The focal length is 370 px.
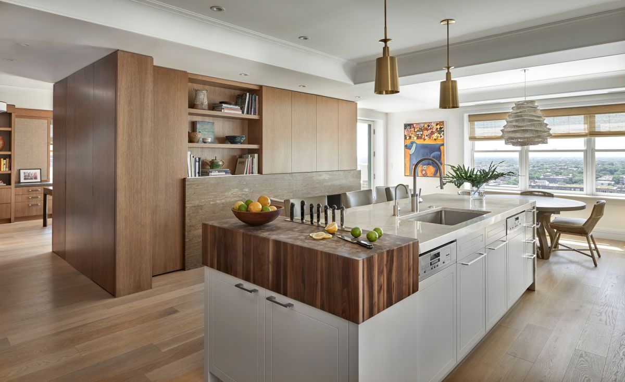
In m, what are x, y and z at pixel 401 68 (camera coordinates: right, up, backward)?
(1.10, 1.52, -4.61)

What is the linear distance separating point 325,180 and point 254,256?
418 centimetres

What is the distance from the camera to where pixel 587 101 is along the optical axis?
6.07 meters

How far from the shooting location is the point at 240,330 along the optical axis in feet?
6.28

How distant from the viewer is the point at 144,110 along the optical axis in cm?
355

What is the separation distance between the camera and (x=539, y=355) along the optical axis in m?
2.45

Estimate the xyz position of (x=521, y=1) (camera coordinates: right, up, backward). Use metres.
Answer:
(1.70, 1.54, -3.03)

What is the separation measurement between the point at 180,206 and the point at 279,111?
189 cm

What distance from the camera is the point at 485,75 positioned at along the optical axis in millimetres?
5469

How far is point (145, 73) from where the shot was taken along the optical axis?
3.54 meters

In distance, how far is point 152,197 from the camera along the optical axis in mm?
3773

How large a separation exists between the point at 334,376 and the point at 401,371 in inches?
15.0

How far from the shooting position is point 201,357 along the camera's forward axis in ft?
7.97

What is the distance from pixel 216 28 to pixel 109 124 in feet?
4.43

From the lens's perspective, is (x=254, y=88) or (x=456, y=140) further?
(x=456, y=140)

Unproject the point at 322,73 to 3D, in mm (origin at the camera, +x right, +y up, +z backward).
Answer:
(124, 1436, -4559)

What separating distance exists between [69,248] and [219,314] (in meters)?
3.50

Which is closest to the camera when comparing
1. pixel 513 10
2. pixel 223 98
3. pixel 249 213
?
pixel 249 213

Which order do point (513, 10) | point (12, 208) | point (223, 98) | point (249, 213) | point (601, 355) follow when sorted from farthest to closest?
point (12, 208) > point (223, 98) > point (513, 10) > point (601, 355) > point (249, 213)

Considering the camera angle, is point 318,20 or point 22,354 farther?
point 318,20

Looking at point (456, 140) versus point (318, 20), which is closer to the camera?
point (318, 20)

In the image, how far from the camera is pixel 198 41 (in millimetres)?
3354

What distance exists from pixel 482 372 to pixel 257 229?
162cm
